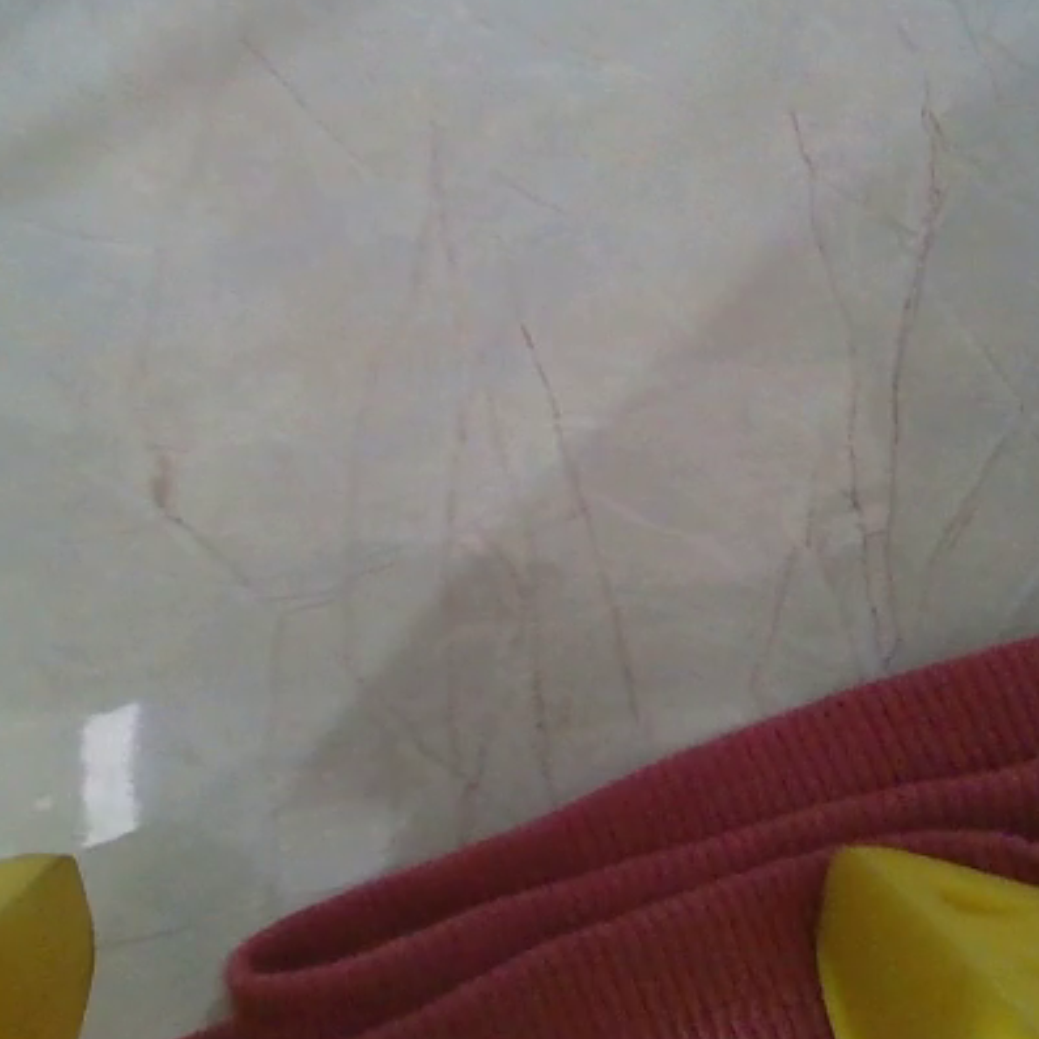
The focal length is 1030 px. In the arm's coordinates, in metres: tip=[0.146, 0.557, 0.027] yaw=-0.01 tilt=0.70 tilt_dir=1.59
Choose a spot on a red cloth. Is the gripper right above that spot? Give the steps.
Red cloth: at (595, 974)
Going straight down, the gripper lands at: (452, 905)
Offset right in the picture ≈ 0.012 m
Offset up in the picture ≈ -0.005 m
Picture right, in the arm's axes = (cos(yaw), sin(yaw)) = (cos(-0.01), sin(-0.01)) = (1.000, -0.010)
Picture up, in the arm's axes = (-sin(yaw), cos(yaw)) = (0.010, 1.000)
Move = offset right × picture right + offset up × picture up = 0.012 × (1.000, -0.010) + (-0.005) × (0.010, 1.000) = (0.012, -0.005) m
Target = tip + move = (0.146, 0.557) + (0.012, -0.005) = (0.158, 0.552) m
Length of the move = √(0.012² + (-0.005)²) = 0.013 m
Lined up (within 0.02 m)? 0.013 < 0.02, so yes
